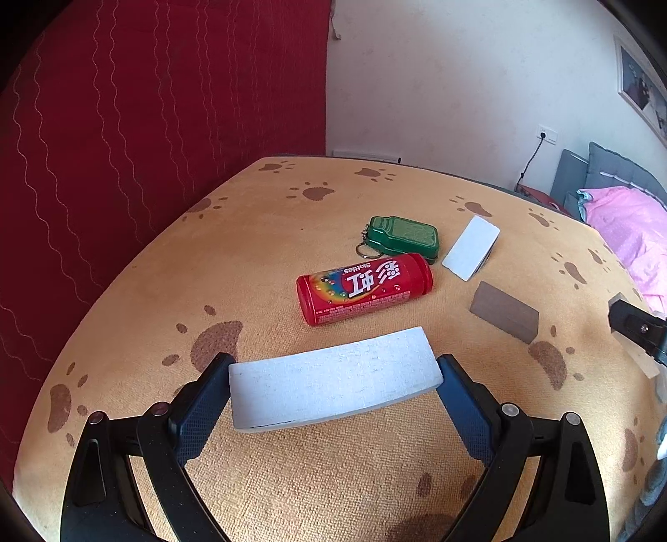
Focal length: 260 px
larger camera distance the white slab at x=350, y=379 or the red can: The red can.
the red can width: 3 centimetres.
